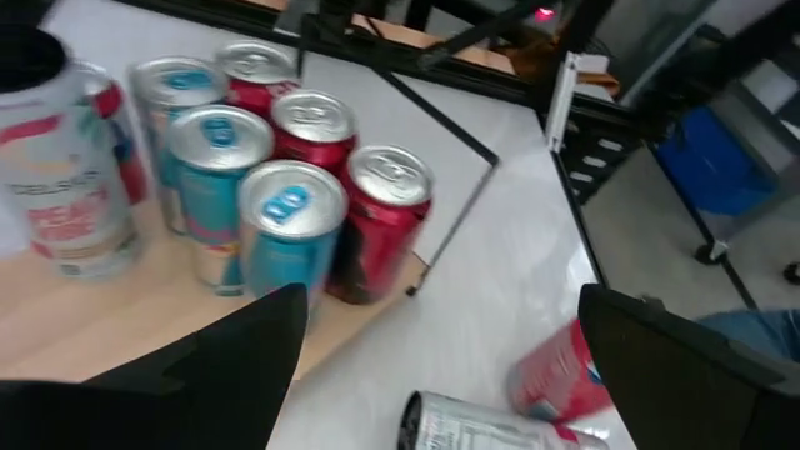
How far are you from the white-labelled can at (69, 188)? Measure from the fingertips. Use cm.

22.3

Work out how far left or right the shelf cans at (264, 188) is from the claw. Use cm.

left 8.0

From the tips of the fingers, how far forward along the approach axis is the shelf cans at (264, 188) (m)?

0.101

